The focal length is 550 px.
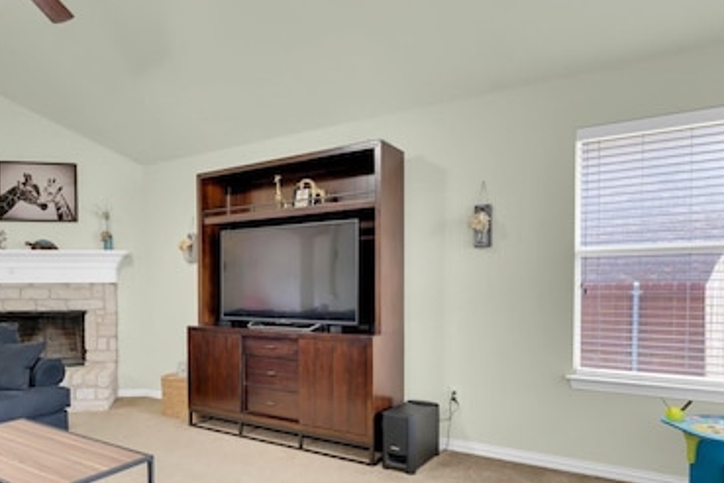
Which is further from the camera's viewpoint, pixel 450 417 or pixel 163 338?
pixel 163 338

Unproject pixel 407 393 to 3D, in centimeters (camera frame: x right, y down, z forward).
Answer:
(32, 115, 409)

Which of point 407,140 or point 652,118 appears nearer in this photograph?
point 652,118

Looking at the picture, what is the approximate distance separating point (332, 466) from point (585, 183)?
7.95 feet

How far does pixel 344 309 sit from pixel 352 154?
1122 millimetres

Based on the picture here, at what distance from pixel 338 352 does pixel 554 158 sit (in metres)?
1.87

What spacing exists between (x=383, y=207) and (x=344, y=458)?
1.75 metres

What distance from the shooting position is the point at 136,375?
548 centimetres

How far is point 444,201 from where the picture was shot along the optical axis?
13.3 ft

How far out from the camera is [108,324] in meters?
5.37

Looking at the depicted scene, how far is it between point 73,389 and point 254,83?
3251 millimetres

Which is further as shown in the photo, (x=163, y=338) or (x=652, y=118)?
(x=163, y=338)

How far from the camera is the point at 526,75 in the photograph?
3.78 m

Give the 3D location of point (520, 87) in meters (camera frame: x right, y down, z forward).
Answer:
(1.00, -0.98, 3.88)

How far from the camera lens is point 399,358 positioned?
403cm

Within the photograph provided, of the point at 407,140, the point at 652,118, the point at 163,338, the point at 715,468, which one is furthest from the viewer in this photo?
the point at 163,338

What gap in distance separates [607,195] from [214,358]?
2999 mm

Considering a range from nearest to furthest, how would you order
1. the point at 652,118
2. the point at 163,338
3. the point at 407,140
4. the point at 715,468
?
the point at 715,468 → the point at 652,118 → the point at 407,140 → the point at 163,338

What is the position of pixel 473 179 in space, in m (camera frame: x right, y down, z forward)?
(0.74, -0.40, 3.98)

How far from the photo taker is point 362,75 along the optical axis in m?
3.97

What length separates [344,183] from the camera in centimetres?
436

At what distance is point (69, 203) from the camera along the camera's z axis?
17.7 ft

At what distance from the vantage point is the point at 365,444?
3.57 m
